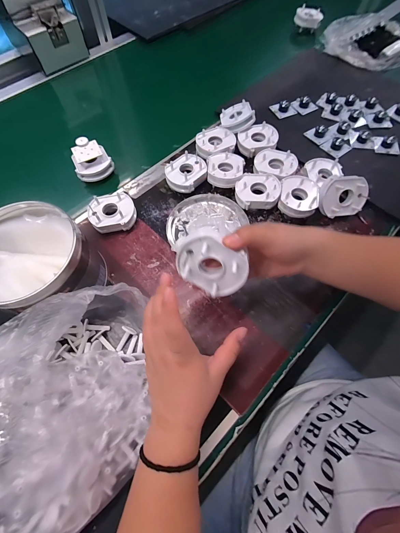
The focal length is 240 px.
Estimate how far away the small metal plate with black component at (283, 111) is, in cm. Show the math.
Edge pixels: (270, 111), (291, 103)
Physical size ~ 4.5 cm
Size in pixels = sqrt((291 - 270)**2 + (111 - 103)**2) = 22 px
Depth = focal length * physical size / size in pixels = 240 * 4.5 / 22 = 49.1 cm
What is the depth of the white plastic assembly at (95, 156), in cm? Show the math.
Edge pixels: (85, 137), (85, 182)
Physical size ~ 8.0 cm
Size in pixels = 182 - 137 = 45 px
Depth = focal length * physical size / size in pixels = 240 * 8.0 / 45 = 42.7 cm
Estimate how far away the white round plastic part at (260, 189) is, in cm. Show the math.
Edge pixels: (234, 191), (281, 191)
Physical size ~ 7.6 cm
Size in pixels = 281 - 234 = 47 px
Depth = focal length * physical size / size in pixels = 240 * 7.6 / 47 = 38.8 cm
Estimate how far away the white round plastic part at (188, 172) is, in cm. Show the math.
Edge pixels: (168, 185), (204, 160)
Physical size ~ 7.6 cm
Size in pixels = sqrt((204 - 168)**2 + (185 - 160)**2) = 44 px
Depth = focal length * physical size / size in pixels = 240 * 7.6 / 44 = 41.5 cm
